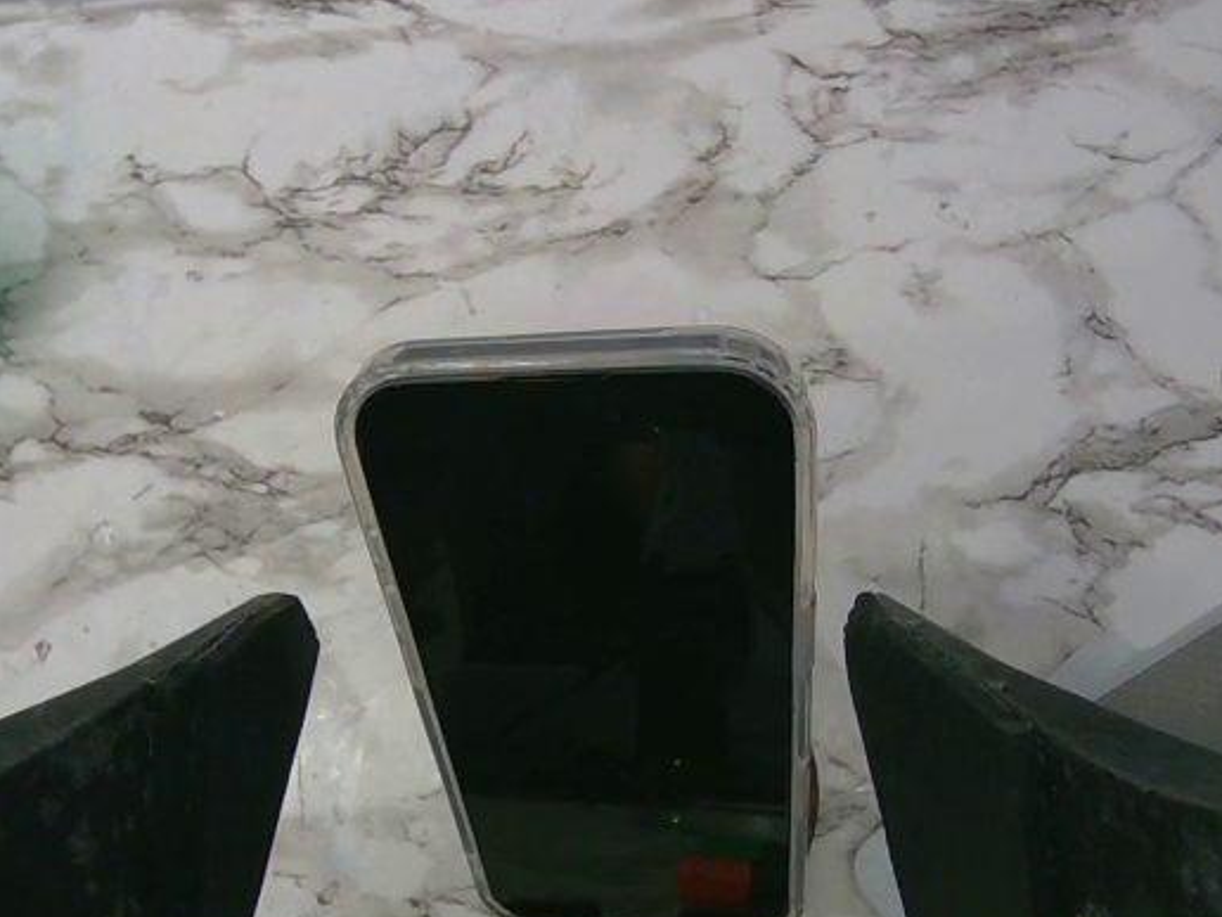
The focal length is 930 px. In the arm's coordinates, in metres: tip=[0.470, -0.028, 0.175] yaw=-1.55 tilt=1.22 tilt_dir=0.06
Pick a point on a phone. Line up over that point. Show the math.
Phone: at (583, 503)
Where the gripper would land: (585, 638)
Gap right in the image ≈ 0.002 m
Gap up in the image ≈ 0.018 m
Image right, in the arm's axes = (cos(yaw), sin(yaw)) = (cos(-1.55), sin(-1.55)) = (0.021, -1.000)
Image up, in the arm's axes = (-sin(yaw), cos(yaw)) = (1.000, 0.021)
Move = gap right * image right + gap up * image up = 0.002 * (0.021, -1.000) + 0.018 * (1.000, 0.021) = (0.018, -0.002) m
Target = tip + move = (0.470, -0.028) + (0.018, -0.002) = (0.488, -0.030) m
Length of the move = sqrt(0.018^2 + (-0.002)^2) = 0.018 m
Already lined up (within 0.02 m)? 0.018 < 0.02, so yes
